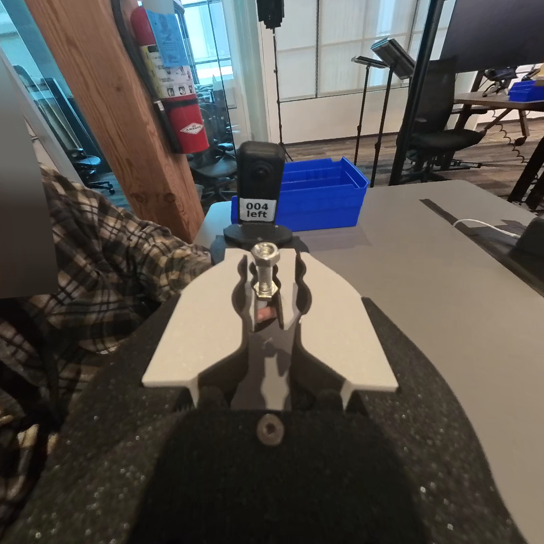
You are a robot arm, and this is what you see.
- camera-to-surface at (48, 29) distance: 49.9 cm
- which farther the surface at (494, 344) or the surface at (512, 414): The surface at (494, 344)
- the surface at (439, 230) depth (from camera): 48.5 cm
